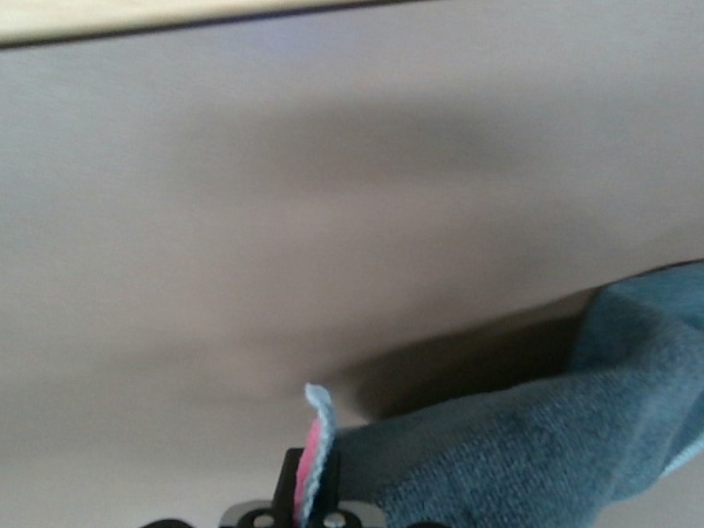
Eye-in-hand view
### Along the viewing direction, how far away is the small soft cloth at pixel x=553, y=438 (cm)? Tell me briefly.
Approximately 17.2 cm.

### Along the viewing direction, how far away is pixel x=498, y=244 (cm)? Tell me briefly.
Approximately 22.3 cm.

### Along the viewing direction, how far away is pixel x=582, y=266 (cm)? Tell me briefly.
Approximately 23.2 cm.

